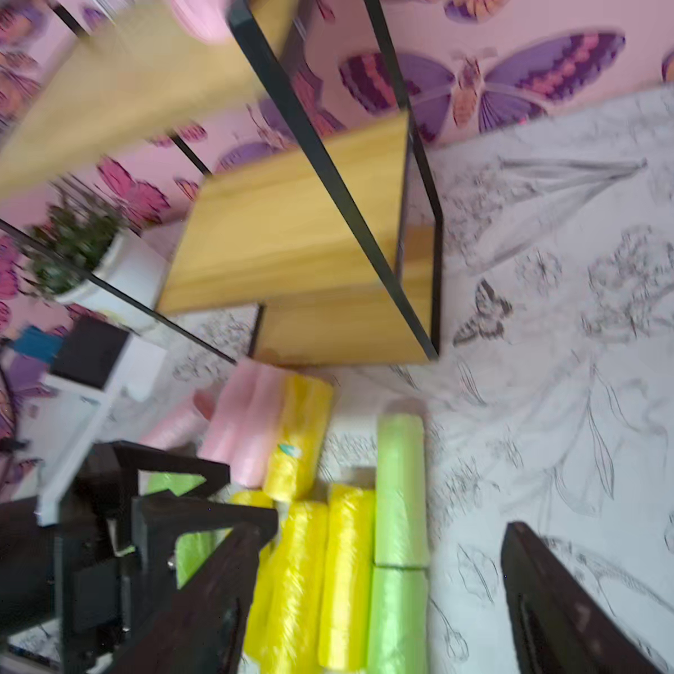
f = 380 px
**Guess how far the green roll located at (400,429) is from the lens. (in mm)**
The z-distance from the camera to the green roll located at (400,429) is 401 millimetres.

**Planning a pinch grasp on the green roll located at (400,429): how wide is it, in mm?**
The green roll located at (400,429) measures 49 millimetres across.

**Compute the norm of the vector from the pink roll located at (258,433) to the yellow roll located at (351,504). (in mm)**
The Euclidean distance from the pink roll located at (258,433) to the yellow roll located at (351,504) measures 153 millimetres.

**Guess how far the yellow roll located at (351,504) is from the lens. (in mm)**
In camera coordinates, the yellow roll located at (351,504) has a depth of 385 millimetres.

